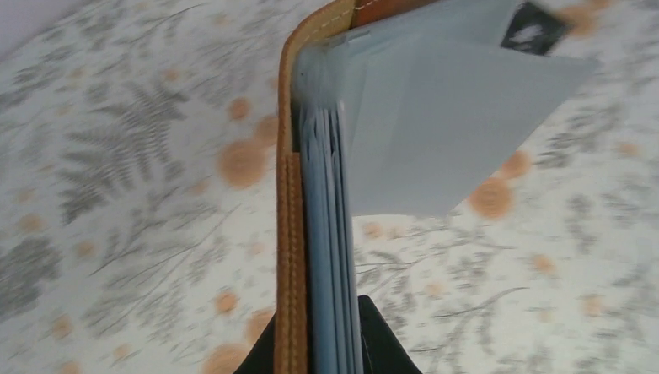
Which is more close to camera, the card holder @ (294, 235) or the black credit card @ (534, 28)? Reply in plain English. Weighing the card holder @ (294, 235) against the black credit card @ (534, 28) for camera distance, the nearer is the card holder.
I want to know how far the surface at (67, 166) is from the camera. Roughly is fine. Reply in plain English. Relative to the camera, the surface at (67, 166) sits at a depth of 329 millimetres.
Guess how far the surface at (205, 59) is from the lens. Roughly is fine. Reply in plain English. From the lens, the surface at (205, 59) is about 360 millimetres away.
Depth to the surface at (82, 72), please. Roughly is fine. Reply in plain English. The surface at (82, 72) lies at roughly 357 millimetres from the camera.
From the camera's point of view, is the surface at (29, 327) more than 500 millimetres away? No.
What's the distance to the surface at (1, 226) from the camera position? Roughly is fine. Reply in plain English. The surface at (1, 226) appears at a camera distance of 313 millimetres.
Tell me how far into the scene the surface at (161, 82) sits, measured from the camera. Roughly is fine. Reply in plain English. In this image, the depth of the surface at (161, 82) is roughly 353 millimetres.
